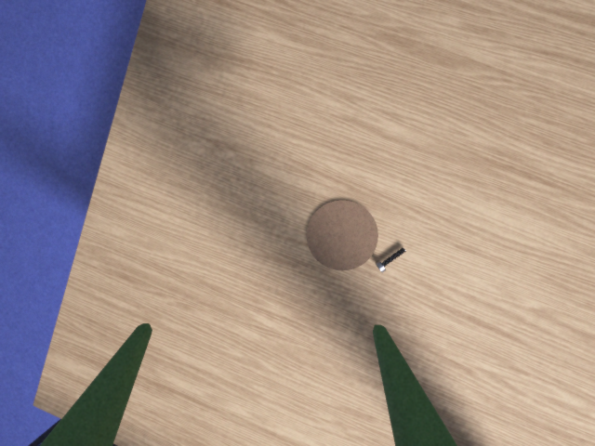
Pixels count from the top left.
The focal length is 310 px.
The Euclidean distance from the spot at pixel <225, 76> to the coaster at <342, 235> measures 9.5 inches.
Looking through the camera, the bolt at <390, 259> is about 14.7 inches away.
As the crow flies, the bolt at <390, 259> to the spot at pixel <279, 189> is 6.2 inches.
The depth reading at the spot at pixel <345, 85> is 14.5 inches.
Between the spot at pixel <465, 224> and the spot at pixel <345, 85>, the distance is 8.5 inches.
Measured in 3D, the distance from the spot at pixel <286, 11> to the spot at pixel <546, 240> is 15.8 inches.
